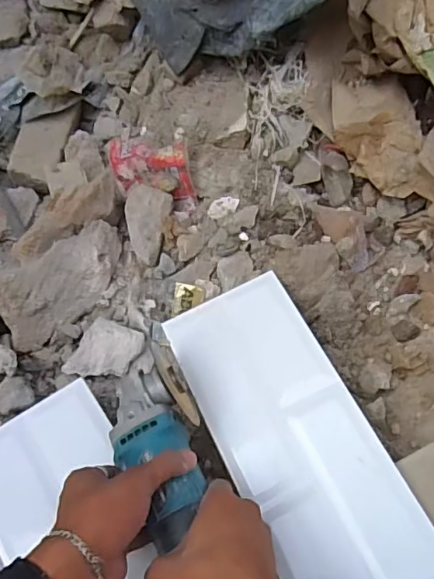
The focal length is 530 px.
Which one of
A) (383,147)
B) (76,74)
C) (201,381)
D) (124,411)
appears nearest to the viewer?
(124,411)

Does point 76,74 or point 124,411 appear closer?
point 124,411

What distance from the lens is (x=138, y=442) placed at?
18.94 inches

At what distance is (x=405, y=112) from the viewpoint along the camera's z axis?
0.648 metres

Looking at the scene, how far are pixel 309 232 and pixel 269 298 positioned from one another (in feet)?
0.346

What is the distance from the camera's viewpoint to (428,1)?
0.622m

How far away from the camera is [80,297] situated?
0.663 metres

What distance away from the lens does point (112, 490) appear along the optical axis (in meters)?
0.401

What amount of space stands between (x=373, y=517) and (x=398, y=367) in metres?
0.214

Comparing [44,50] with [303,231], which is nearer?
[303,231]

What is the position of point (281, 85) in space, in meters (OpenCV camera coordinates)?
(0.080, -0.248, 0.665)

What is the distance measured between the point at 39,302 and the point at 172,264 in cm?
16.6

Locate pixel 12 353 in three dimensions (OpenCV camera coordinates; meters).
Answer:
(-0.233, 0.074, 0.613)

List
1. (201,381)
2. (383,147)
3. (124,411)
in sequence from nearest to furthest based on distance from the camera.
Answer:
(124,411), (201,381), (383,147)

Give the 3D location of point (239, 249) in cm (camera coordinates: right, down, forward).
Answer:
(2.8, -4.6, 65.1)

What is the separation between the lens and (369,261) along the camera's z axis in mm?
666

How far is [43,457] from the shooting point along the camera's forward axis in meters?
0.547

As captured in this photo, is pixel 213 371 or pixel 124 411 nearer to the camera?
pixel 124 411

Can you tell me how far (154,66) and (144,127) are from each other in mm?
88

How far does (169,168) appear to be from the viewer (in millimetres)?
646

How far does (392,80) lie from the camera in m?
0.659

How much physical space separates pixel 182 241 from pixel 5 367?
0.253m

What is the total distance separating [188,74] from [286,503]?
549 mm
